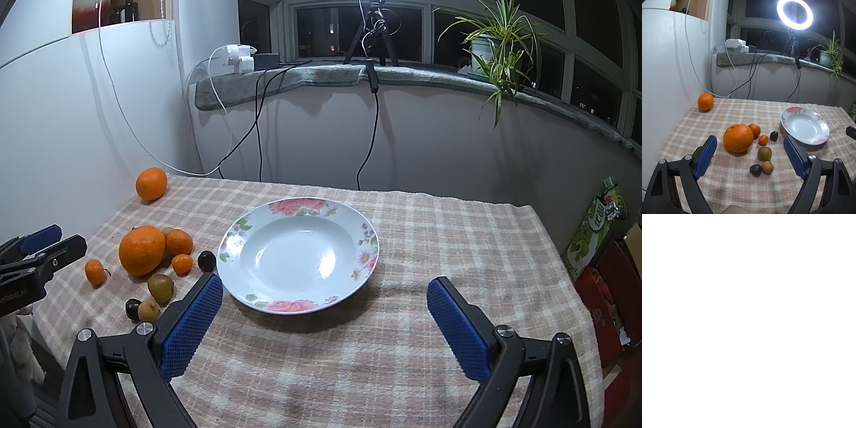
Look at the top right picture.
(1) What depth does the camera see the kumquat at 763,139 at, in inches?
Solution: 9.8 in
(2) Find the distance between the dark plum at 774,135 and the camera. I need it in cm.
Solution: 26.3 cm
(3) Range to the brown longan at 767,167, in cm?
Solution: 17.9 cm
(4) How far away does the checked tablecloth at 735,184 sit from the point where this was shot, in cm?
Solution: 16.0 cm
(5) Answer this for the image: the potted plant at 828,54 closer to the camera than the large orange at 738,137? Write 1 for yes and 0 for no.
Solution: 0
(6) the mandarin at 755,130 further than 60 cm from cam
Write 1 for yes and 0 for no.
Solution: 0
